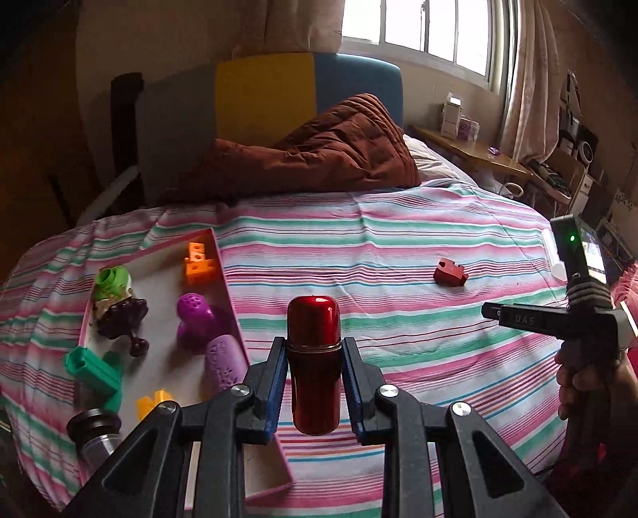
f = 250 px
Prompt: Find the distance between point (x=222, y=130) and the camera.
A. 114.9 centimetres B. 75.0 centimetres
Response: B

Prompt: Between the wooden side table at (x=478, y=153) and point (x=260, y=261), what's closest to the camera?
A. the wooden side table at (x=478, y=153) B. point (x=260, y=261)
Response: B

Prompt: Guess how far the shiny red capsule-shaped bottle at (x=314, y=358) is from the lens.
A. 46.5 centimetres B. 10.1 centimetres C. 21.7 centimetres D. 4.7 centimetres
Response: B

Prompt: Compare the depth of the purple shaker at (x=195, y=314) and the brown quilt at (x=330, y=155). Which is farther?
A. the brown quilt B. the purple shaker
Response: A

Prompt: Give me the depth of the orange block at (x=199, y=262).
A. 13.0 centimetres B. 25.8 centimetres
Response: B

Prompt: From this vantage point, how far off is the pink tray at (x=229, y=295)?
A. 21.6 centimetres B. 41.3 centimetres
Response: A

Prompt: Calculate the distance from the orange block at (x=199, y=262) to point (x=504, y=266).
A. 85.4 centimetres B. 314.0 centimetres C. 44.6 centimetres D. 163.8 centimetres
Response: C

